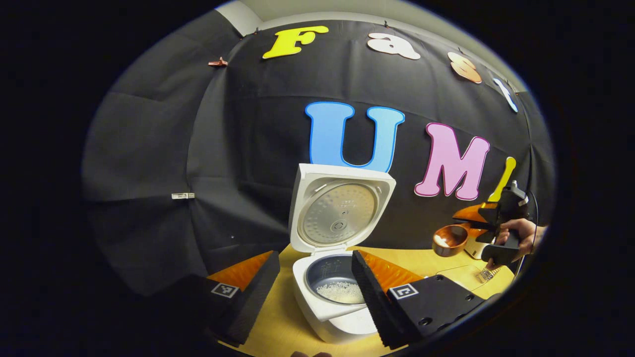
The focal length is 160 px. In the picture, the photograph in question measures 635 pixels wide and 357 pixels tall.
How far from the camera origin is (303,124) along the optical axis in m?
0.504

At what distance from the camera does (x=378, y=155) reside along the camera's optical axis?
486mm

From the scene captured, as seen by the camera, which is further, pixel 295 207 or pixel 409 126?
pixel 409 126

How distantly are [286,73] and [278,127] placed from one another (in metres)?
0.255

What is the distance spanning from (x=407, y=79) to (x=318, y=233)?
0.647 m

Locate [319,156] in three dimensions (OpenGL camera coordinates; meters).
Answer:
(0.008, 0.101, -0.525)

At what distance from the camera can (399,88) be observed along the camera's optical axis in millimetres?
401

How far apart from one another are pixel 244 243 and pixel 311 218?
0.555m

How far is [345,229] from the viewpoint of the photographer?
378 millimetres

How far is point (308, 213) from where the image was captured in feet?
1.023

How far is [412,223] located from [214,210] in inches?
32.92

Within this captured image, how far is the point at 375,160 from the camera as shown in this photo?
491mm

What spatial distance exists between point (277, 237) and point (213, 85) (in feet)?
2.908

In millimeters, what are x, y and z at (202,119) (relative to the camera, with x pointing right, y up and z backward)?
(-482, 304, -487)

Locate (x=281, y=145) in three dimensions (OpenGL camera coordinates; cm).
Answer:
(-12.9, 15.4, -54.5)

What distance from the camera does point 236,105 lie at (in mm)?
524

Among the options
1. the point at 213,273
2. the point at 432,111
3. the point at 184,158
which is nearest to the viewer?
the point at 432,111

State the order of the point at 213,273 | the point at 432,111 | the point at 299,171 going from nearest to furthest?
the point at 299,171 < the point at 432,111 < the point at 213,273

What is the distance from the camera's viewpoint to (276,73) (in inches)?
18.11

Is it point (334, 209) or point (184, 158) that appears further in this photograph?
point (184, 158)

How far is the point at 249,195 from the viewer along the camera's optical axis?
2.103 feet

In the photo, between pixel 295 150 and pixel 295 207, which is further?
pixel 295 150

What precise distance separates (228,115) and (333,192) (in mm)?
581
